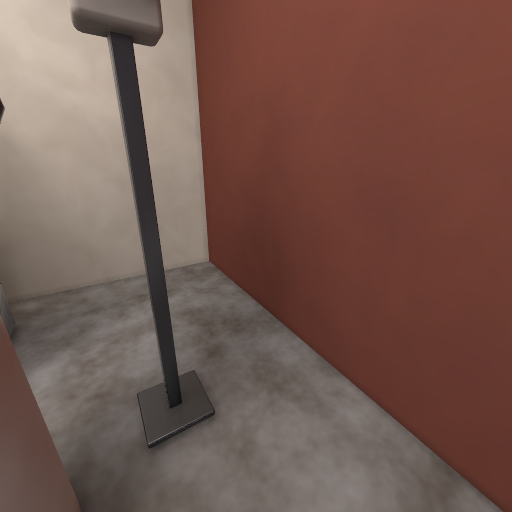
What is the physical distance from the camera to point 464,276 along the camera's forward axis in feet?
2.781

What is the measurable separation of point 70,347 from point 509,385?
84.50 inches

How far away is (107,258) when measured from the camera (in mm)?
2423

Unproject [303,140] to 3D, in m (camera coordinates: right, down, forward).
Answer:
(0.252, -0.612, 1.355)

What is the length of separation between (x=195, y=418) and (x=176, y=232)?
75.15 inches

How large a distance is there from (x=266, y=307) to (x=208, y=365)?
0.689 meters

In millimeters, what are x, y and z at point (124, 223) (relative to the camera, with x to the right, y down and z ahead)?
(-1237, -306, 2408)

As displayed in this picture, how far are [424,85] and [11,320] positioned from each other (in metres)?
2.608

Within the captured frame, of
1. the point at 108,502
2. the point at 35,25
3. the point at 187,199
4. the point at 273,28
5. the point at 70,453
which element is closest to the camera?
the point at 108,502

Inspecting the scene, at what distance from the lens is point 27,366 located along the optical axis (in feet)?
4.854

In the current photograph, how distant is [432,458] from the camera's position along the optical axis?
103.3 centimetres

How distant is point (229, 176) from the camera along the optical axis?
7.083 feet

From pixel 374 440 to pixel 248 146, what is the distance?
1819 millimetres

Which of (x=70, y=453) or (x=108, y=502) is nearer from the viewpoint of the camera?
(x=108, y=502)

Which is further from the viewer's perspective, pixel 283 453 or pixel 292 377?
pixel 292 377

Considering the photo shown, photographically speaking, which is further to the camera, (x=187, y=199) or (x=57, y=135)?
(x=187, y=199)

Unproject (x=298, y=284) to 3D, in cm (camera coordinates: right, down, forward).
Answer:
(26.9, 18.1, 162.2)

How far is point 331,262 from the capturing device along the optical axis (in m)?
1.346

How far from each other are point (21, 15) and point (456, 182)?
273.1 centimetres

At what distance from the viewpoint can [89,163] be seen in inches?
83.88

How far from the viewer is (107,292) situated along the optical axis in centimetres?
229.3

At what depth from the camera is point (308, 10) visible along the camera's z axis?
1.178 meters

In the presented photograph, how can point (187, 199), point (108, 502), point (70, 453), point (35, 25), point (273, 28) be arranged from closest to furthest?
point (108, 502) → point (70, 453) → point (273, 28) → point (35, 25) → point (187, 199)
